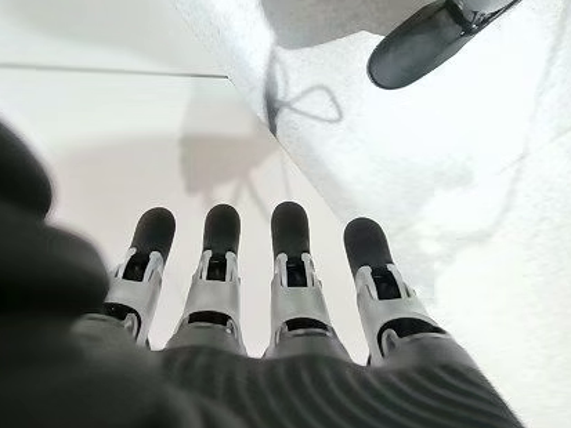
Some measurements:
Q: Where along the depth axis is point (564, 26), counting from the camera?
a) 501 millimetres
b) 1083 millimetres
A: a
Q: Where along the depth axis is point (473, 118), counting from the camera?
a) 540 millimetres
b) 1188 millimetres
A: a
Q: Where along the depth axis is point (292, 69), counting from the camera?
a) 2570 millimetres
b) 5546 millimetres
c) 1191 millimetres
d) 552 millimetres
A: d
